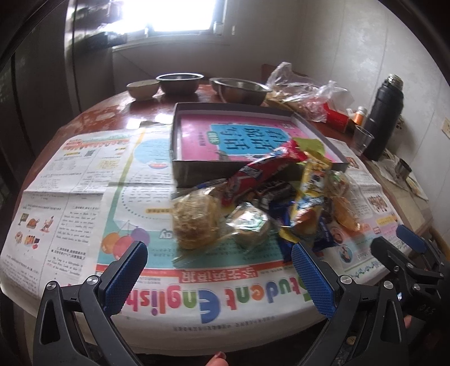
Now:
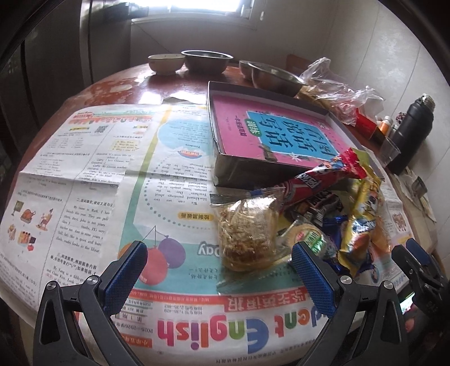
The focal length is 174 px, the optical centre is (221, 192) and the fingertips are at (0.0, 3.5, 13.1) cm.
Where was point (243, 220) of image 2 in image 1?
[188, 206]
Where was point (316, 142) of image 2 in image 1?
[276, 141]
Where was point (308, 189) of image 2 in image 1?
[252, 179]
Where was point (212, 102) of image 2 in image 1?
[179, 121]
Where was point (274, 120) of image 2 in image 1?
[235, 129]
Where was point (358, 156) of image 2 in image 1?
[298, 143]
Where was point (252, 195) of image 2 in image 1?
[198, 188]
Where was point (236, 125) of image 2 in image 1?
[197, 137]
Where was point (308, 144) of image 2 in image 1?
[266, 145]
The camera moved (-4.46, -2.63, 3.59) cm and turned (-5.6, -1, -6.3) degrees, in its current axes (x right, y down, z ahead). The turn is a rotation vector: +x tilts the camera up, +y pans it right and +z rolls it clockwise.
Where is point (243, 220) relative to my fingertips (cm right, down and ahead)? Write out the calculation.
Match in image 1: (188, 206)
Lens distortion: small
With the camera's turn undone = (188, 206) rotated by (5.6, 1, 6.3) degrees = (191, 185)
Disparity in x = 191 − 243 = -52 px
Pixels from centre = 191 − 221 = -30 px
Depth = (focal length × move right − pixels from centre × move ahead) / disparity = (174 × (-4.46) − (-30) × 3.59) / (-52) = (-776.04 − (-107.7)) / (-52) = -668.34 / (-52) = 12.9 cm
Right of the camera = (x − centre x) × depth / focal length = (243 − 221) × 12.9 / 174 = 1.6 cm
Down from the camera = (y − centre y) × depth / focal length = (220 − 192) × 12.9 / 174 = 2.1 cm
From the fingertips = (right, down, depth) − fingertips = (1.6, 2.1, 12.9) − (0.0, 3.5, 13.1) = (1.6, -1.4, -0.2) cm
Between the fingers? maybe
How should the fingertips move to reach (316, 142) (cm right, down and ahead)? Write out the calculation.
Match in image 1: (276, 141)
Lens distortion: too large to triangulate
Depth by eye ≈ 26.7 cm
Right of the camera ≈ 16.9 cm
Down from the camera ≈ -9.0 cm
From the fingertips = (right, down, depth) − fingertips = (16.9, -9.0, 26.7) − (0.0, 3.5, 13.1) = (16.9, -12.5, 13.6) cm
Between the fingers? no
